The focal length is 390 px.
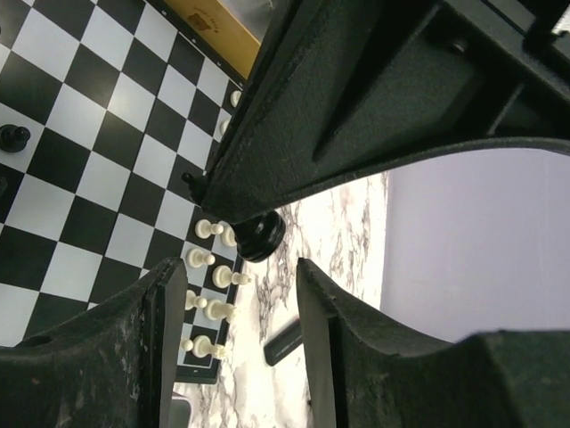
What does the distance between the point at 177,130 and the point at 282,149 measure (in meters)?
0.218

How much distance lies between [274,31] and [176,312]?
95 millimetres

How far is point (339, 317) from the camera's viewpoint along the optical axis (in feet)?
0.286

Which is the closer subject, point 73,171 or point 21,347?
point 21,347

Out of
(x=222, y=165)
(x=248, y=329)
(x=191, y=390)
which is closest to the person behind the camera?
(x=222, y=165)

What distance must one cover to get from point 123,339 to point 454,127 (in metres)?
0.107

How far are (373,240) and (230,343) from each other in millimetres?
361

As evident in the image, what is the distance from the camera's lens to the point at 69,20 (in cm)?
23.6

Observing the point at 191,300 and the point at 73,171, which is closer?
the point at 73,171

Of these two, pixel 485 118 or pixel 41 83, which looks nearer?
pixel 485 118

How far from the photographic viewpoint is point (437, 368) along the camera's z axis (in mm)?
43

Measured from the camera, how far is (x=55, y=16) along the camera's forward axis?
0.228 metres

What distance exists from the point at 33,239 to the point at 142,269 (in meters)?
0.078

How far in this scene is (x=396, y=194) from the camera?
2.393 ft

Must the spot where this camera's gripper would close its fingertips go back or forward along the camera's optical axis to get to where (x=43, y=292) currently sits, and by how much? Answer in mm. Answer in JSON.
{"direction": "forward", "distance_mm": 71}

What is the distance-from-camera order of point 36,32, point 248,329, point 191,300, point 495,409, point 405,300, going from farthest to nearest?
point 405,300, point 248,329, point 191,300, point 36,32, point 495,409

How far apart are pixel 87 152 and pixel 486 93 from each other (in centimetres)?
22.6

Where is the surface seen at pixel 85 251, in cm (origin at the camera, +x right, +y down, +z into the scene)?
(-12.9, 2.4, 24.1)

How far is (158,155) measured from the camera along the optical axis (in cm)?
29.0

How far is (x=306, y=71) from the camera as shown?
4.01 inches

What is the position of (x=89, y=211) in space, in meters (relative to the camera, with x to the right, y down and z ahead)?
(-0.128, -0.001, 0.243)

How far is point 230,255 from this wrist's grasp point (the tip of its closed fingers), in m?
0.207

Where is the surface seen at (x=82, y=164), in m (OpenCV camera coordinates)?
(-0.132, -0.032, 0.240)

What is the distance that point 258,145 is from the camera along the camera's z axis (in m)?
0.108

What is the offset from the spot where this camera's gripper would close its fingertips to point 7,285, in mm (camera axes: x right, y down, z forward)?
(-138, 21, 55)

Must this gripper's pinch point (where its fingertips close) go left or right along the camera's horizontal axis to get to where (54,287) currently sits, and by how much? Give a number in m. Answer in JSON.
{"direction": "left", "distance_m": 0.123}

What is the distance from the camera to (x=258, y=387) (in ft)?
1.335
